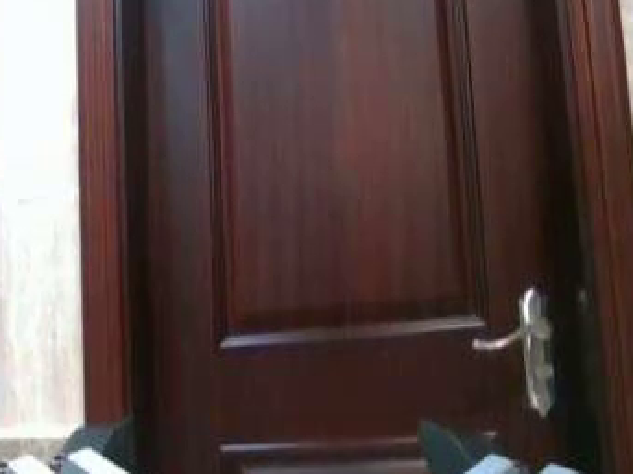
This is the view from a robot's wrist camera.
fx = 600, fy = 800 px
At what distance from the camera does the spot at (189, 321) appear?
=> Roughly 40.3 in from the viewpoint.
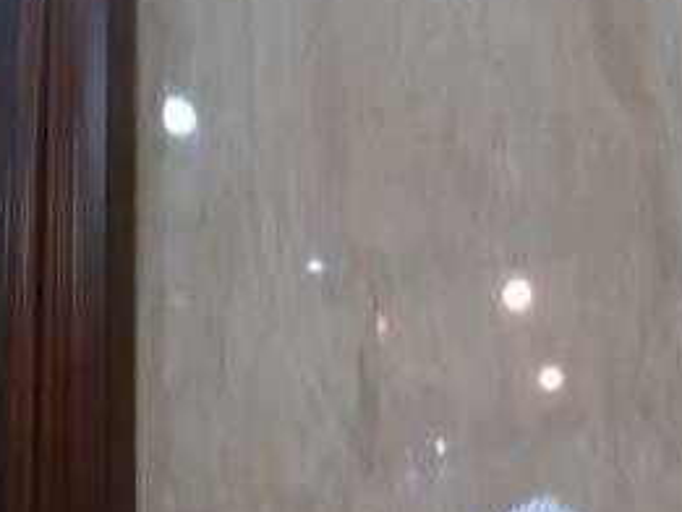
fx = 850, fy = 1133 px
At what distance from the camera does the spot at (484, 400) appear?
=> Roughly 13.4 in from the viewpoint.
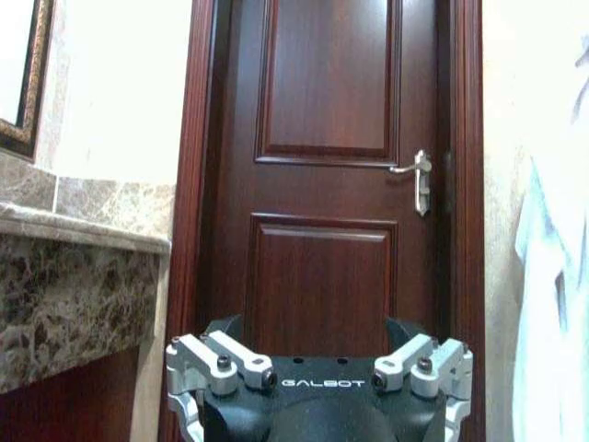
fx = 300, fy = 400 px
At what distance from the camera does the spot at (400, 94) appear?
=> Roughly 36.9 in from the viewpoint.
